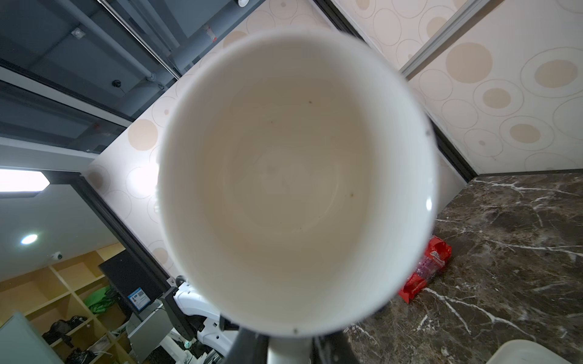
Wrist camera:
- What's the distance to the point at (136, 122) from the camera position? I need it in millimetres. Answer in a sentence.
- From where the picture was taken, the point at (136, 122) is about 712mm away.
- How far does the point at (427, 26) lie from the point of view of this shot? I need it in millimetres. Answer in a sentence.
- The range from the camera to the point at (427, 26) is 532mm.
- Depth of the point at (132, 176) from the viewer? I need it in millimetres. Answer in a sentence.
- The distance from the camera to the point at (132, 176) is 708mm.
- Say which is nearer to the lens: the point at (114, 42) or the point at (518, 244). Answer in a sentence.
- Checking the point at (114, 42) against the point at (518, 244), the one with less depth is the point at (518, 244).
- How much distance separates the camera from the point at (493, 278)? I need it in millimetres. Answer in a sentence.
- Judging by eye, the point at (493, 278) is 411mm from the camera.
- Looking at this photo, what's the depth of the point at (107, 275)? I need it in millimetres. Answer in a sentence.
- Looking through the camera, the point at (107, 275) is about 734mm away.
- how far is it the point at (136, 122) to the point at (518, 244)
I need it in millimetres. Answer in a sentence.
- The estimated distance from the point at (518, 244) to the point at (136, 122) is 1104mm.
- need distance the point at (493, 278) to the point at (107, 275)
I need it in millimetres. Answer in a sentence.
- Measured in 3D, the distance from the point at (493, 278) to the point at (107, 275) is 1130mm.
